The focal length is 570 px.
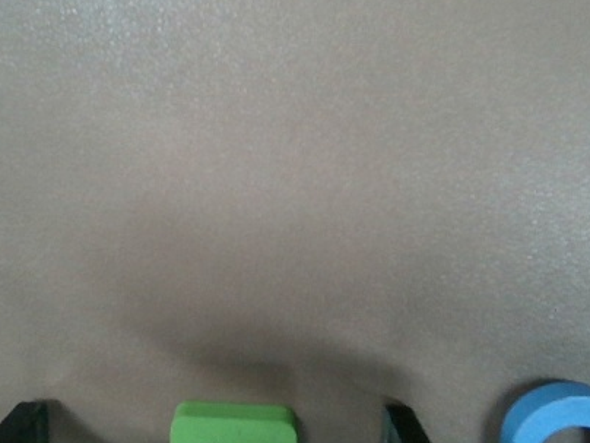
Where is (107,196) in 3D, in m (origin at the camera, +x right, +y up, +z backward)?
(-0.046, 0.006, -0.135)

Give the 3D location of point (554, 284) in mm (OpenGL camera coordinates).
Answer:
(63, -15, -142)

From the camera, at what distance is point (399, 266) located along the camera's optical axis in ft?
0.46

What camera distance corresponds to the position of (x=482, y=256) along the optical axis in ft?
0.46

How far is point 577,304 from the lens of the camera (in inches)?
5.64

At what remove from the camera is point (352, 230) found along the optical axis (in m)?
0.14

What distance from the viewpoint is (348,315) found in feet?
0.46

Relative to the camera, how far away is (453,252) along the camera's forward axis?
14.0 cm

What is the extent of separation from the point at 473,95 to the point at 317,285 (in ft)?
0.19

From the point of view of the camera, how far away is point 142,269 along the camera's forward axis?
5.43 inches

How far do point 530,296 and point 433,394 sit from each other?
0.03m

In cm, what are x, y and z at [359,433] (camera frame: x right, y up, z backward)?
(1.6, -5.4, -14.6)

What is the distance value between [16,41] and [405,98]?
0.304ft

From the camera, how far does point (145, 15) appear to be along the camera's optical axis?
129mm

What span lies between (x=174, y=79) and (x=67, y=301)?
0.06 m

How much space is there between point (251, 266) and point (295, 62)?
0.05m

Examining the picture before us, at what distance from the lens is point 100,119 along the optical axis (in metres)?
0.13

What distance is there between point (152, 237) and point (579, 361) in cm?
11.0
